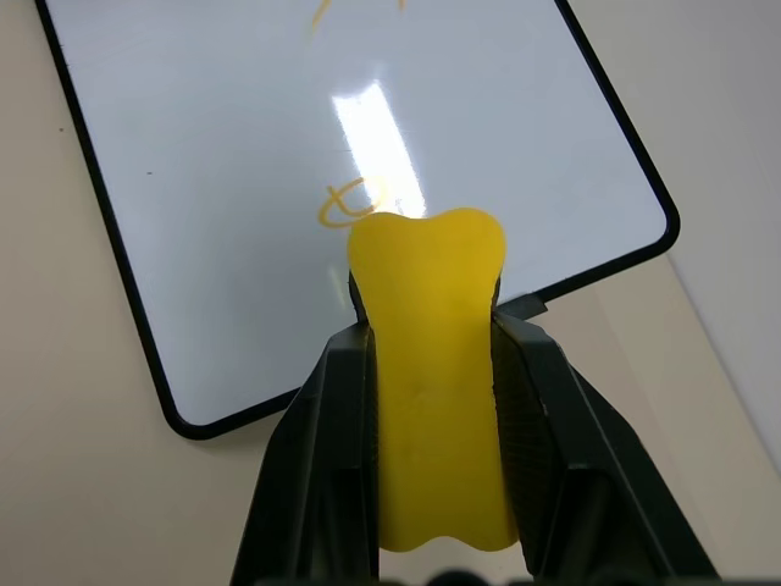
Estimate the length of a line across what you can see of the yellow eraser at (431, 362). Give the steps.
Physical size ~ 6.0 cm
Endpoints: (425, 219), (439, 536)
Apparent size = sqrt((439 - 425)**2 + (536 - 219)**2) = 317 px
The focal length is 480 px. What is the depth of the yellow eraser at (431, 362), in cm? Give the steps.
Distance from the camera = focal length * physical size / apparent size = 480 * 6.0 / 317 = 9.1 cm
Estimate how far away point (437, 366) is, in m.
0.088
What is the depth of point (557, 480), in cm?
6.2
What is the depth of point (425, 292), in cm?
9.4
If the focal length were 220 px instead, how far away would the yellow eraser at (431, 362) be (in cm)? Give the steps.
Distance from the camera = focal length * physical size / apparent size = 220 * 6.0 / 317 = 4.2 cm
